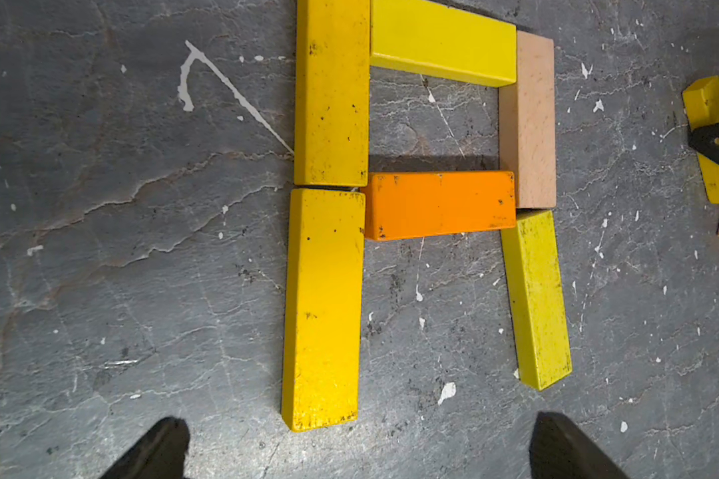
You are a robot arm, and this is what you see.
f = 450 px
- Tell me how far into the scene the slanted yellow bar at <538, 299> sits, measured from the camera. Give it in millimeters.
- Somewhere near 240 millimeters.
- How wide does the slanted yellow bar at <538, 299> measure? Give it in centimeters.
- That'd be about 3.1 centimeters.
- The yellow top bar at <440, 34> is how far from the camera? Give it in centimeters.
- It's roughly 21.1 centimeters from the lens.
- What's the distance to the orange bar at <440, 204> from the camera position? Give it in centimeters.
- 21.0 centimeters, roughly.
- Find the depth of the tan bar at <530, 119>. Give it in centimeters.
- Roughly 24.0 centimeters.
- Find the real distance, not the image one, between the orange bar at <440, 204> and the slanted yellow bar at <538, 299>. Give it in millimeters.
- Around 81 millimeters.
